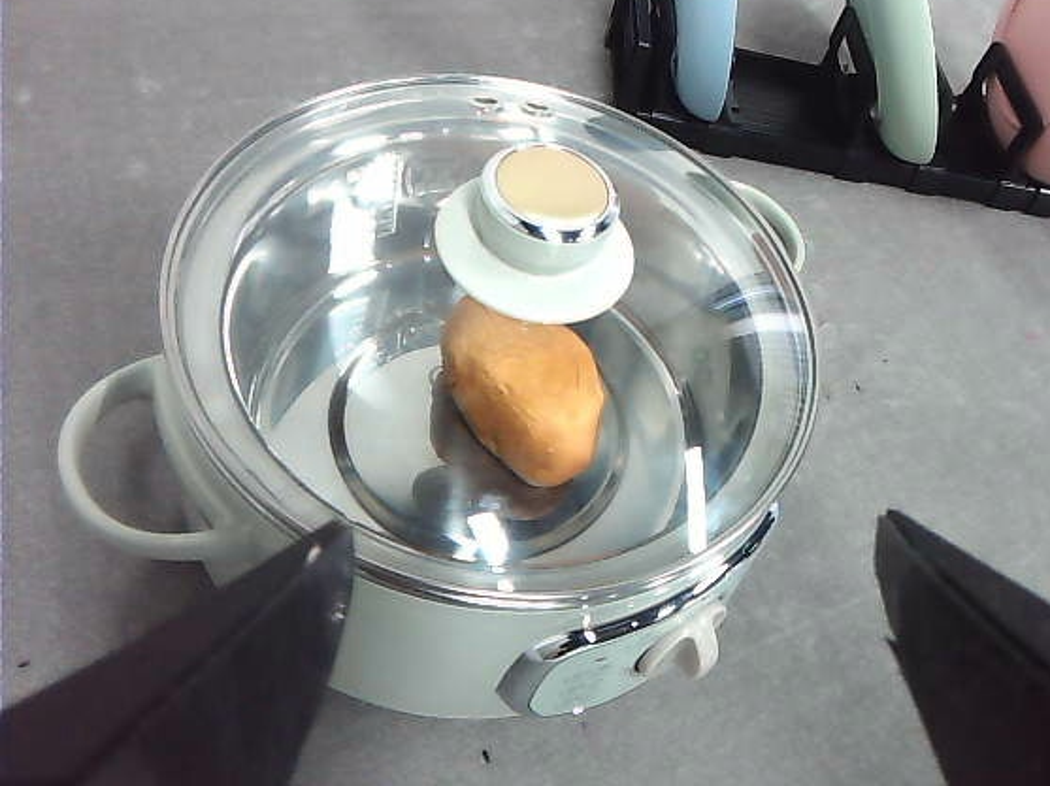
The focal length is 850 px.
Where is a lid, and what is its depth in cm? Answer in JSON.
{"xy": [308, 296], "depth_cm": 36.9}
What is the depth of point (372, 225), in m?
0.384
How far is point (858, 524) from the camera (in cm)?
47.8
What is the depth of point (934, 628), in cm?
10.6
